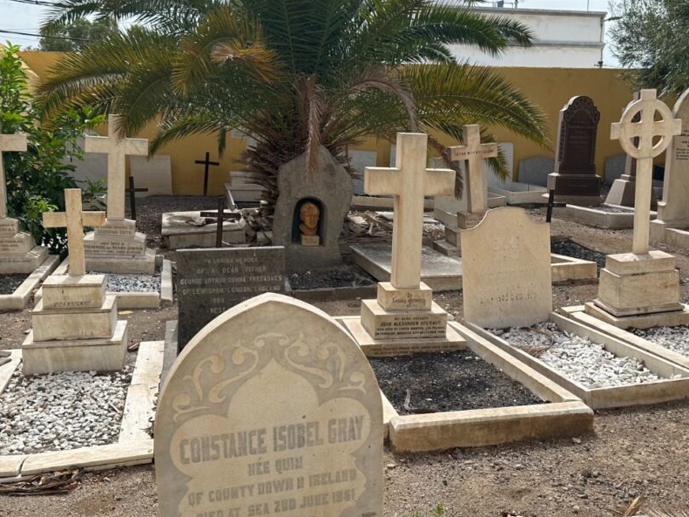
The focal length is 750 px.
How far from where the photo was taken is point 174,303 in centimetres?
777

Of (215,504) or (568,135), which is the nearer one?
(215,504)

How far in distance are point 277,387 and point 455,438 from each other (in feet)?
6.38

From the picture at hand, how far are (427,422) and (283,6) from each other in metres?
6.21

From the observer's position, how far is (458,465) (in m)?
3.95

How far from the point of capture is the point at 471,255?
248 inches

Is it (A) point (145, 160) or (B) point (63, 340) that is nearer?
(B) point (63, 340)

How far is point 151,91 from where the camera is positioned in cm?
850

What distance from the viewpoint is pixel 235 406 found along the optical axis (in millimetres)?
2480

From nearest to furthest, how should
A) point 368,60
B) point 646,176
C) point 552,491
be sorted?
point 552,491
point 646,176
point 368,60

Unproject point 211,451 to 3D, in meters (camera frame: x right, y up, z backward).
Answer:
(-0.43, -0.62, -2.48)

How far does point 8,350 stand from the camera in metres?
5.94

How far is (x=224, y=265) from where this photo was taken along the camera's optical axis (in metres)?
5.75

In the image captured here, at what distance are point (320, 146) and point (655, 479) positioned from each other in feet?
20.4

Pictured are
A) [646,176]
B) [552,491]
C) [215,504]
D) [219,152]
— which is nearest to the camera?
[215,504]

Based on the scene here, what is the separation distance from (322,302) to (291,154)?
2546 mm

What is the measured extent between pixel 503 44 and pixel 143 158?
889 cm

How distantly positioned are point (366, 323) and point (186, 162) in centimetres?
1165

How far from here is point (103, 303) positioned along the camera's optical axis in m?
5.50

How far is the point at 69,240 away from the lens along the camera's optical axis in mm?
5502

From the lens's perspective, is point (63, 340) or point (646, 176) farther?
point (646, 176)

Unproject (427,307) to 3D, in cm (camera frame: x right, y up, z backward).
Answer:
(65, -38, -584)

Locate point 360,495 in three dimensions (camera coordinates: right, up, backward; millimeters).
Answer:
(58, -829, -2622)
